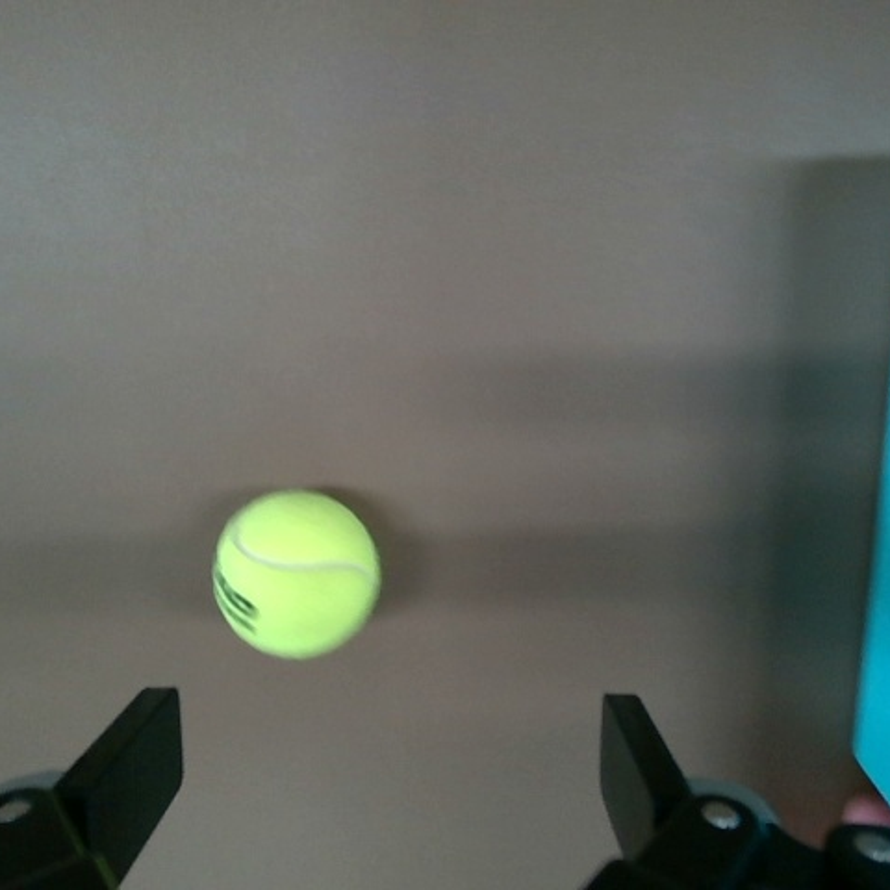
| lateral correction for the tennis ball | left |
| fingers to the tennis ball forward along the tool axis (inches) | 4.9 |
